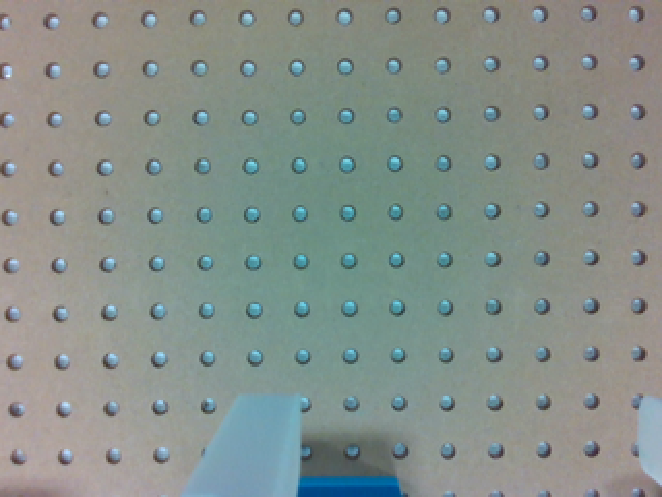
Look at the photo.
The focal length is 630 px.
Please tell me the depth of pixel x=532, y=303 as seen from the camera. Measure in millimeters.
roughly 337 millimetres
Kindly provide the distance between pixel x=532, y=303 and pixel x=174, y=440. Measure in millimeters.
roughly 203 millimetres
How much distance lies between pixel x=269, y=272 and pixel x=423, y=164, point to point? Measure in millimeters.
roughly 99 millimetres
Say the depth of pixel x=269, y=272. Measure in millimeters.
roughly 337 millimetres
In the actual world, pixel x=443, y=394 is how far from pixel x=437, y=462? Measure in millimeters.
roughly 36 millimetres
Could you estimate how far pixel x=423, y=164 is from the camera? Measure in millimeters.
roughly 335 millimetres
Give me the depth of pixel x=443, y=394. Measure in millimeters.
roughly 339 millimetres
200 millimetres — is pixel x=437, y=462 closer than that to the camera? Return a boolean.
false
